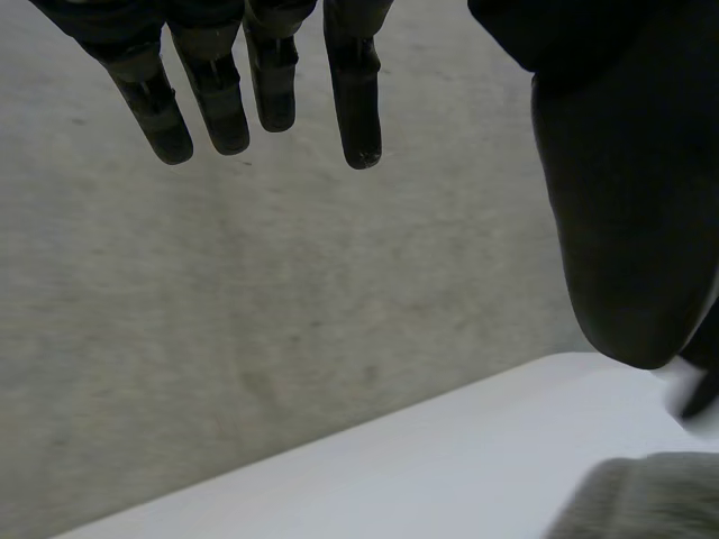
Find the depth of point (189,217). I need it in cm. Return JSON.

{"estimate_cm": 60.7}

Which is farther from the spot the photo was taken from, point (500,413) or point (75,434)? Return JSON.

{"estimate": "point (500,413)"}

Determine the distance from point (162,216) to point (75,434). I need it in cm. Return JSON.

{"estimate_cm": 28.5}

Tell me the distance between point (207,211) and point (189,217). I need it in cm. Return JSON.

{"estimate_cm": 2.6}

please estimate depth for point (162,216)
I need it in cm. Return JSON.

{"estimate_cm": 59.1}

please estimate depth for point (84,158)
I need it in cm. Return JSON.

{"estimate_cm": 55.6}

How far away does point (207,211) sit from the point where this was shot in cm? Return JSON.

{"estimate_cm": 62.0}

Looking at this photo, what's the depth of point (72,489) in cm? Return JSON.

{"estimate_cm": 50.4}

